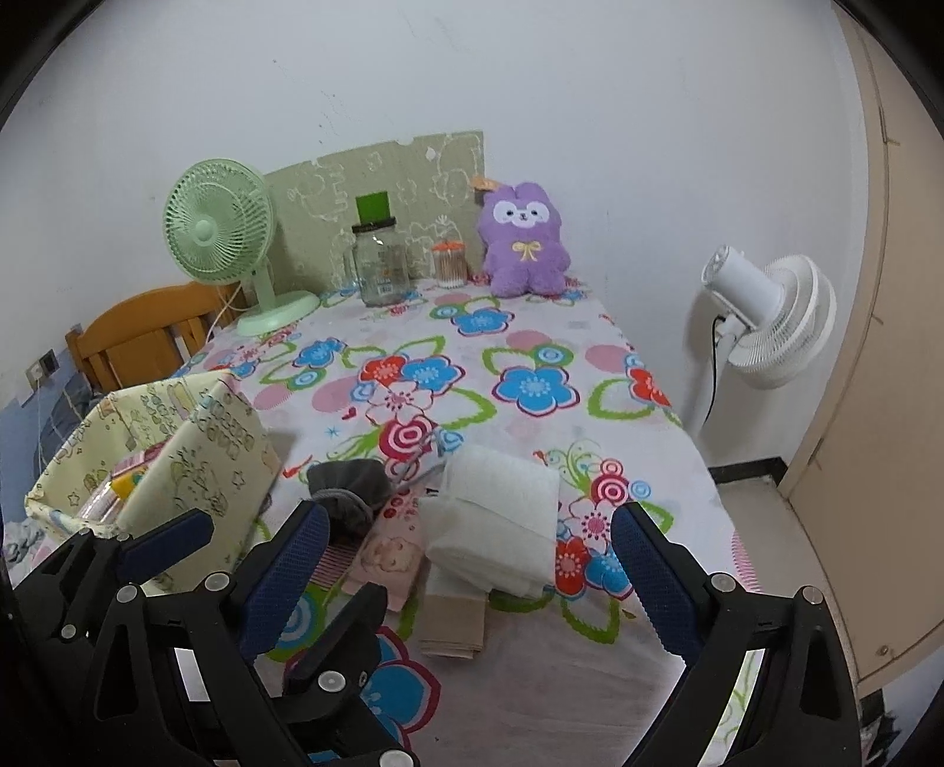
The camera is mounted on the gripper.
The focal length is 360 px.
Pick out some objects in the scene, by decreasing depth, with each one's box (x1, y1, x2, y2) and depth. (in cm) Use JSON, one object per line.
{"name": "beige cardboard piece", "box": [266, 132, 484, 294], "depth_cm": 57.3}
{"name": "glass jar", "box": [352, 218, 411, 307], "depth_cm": 52.2}
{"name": "purple plush toy", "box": [478, 182, 571, 298], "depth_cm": 51.7}
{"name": "green desk fan", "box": [163, 159, 319, 336], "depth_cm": 39.5}
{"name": "dark gray pouch", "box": [306, 459, 393, 543], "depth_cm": 20.9}
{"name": "pink tissue pack", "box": [342, 490, 424, 612], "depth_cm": 19.7}
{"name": "white folded cloth", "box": [418, 445, 559, 598], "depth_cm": 17.5}

